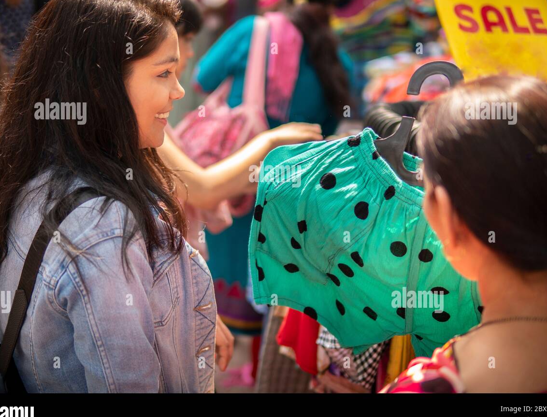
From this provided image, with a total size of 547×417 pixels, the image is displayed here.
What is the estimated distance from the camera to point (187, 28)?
2.28 meters

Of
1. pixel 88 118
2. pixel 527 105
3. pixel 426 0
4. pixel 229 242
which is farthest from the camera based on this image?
pixel 426 0

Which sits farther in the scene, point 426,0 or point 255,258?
point 426,0

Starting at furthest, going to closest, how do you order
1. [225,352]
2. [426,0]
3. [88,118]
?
[426,0]
[225,352]
[88,118]

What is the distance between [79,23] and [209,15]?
11.8 ft

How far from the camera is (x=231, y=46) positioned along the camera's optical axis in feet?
9.20

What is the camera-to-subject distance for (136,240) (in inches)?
46.6

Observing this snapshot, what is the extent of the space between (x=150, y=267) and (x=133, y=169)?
201 mm

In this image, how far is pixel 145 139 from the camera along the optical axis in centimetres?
134

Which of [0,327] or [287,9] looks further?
[287,9]

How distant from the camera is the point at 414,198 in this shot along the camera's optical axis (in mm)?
1276

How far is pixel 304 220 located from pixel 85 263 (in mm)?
470

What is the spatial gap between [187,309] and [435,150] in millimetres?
644

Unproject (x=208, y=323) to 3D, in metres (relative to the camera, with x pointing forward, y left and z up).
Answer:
(1.40, 0.14, -0.25)

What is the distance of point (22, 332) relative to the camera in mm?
1208

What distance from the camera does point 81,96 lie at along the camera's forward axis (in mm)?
1222

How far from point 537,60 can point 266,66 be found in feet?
4.08

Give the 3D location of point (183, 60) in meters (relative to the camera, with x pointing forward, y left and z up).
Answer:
(2.20, 0.31, 0.51)

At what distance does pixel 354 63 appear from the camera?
4578 millimetres

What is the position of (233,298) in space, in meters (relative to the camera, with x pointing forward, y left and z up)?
(2.90, 0.18, -0.41)

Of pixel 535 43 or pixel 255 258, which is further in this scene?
pixel 535 43

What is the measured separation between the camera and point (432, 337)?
1334 mm

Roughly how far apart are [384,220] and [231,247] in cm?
163
